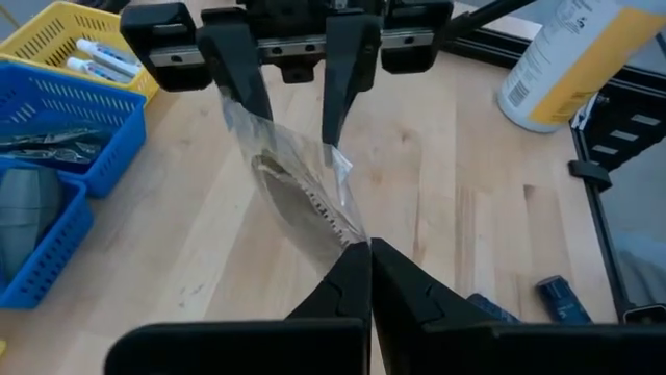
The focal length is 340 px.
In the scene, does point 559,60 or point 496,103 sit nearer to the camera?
point 559,60

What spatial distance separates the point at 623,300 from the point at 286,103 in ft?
1.519

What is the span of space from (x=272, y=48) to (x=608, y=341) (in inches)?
7.94

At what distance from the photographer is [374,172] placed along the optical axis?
0.419m

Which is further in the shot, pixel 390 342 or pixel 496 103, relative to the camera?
pixel 496 103

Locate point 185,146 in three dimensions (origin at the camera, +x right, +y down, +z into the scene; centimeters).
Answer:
(-17.8, -5.3, 39.8)

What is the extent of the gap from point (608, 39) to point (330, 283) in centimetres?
47.4

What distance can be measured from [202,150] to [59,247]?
0.168m

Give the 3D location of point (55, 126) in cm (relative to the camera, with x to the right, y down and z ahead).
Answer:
(-27.4, -6.3, 32.6)

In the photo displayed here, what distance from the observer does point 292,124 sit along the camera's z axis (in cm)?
44.0

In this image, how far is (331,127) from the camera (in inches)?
6.73

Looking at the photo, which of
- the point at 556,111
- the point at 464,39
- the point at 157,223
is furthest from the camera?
the point at 464,39

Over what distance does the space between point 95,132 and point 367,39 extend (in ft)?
1.038

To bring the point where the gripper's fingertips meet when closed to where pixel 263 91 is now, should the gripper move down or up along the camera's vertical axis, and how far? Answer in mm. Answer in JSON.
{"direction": "up", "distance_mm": 71}

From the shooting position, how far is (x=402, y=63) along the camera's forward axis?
22.2 centimetres

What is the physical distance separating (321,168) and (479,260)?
0.310m

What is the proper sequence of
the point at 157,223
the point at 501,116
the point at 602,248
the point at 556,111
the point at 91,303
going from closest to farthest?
the point at 91,303, the point at 157,223, the point at 602,248, the point at 556,111, the point at 501,116

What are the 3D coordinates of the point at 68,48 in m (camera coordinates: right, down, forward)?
(-0.348, -0.185, 0.434)

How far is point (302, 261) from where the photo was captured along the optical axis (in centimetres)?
34.4

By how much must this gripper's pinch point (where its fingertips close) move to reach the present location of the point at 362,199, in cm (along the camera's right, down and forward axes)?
(2.1, -0.9, 28.5)

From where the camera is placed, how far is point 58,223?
10.83 inches

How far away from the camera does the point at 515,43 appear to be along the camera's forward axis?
59.4cm

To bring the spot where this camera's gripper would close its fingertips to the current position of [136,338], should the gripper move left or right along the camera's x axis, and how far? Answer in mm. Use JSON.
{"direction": "left", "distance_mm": 32}

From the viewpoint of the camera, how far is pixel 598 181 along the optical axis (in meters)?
0.463

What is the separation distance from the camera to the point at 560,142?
49.9 centimetres

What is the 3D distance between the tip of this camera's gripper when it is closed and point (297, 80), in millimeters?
157

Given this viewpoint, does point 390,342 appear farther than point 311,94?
No
